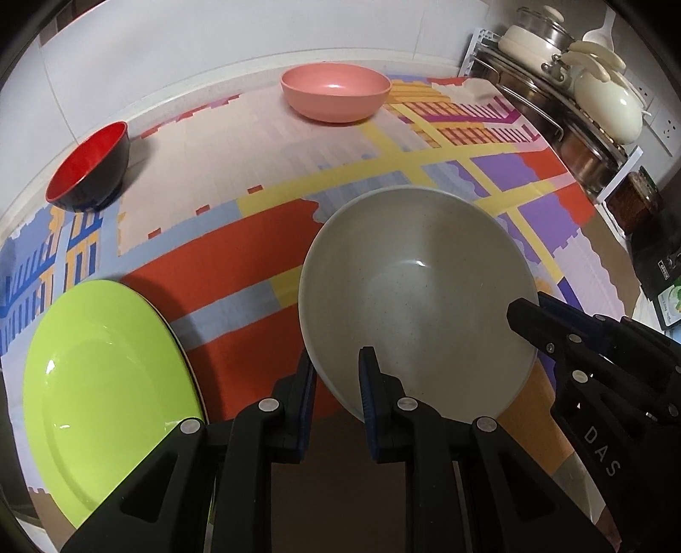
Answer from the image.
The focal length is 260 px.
distance from camera to the spot at pixel <490, 272>	13.8 cm
the grey bowl located at <417, 294> camera depth	16.1 cm
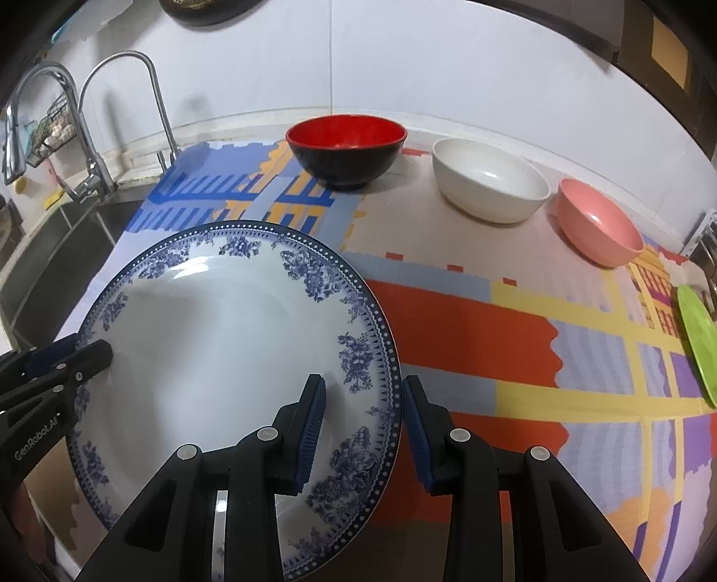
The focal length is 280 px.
distance from camera to the spot at pixel <258, 343>	14.7 cm
the spot at pixel <165, 183> camera depth	27.9 cm
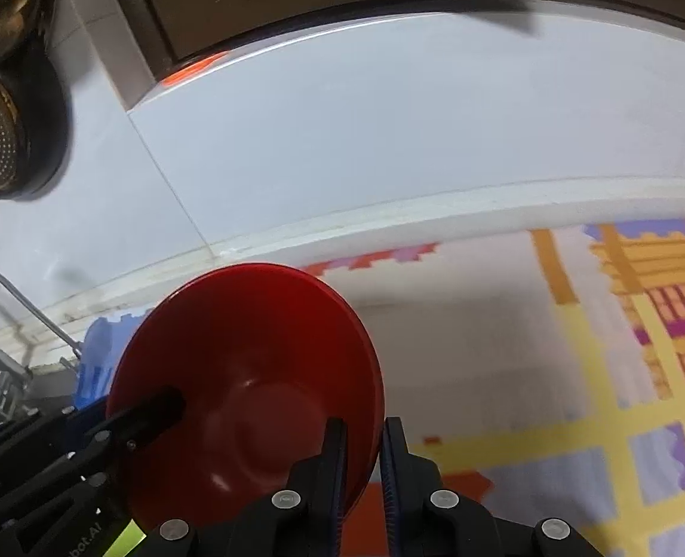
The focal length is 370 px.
distance from camera to the patterned mat located at <656, 396>	21.2 cm
the spot at pixel <464, 523> camera depth	6.0 cm
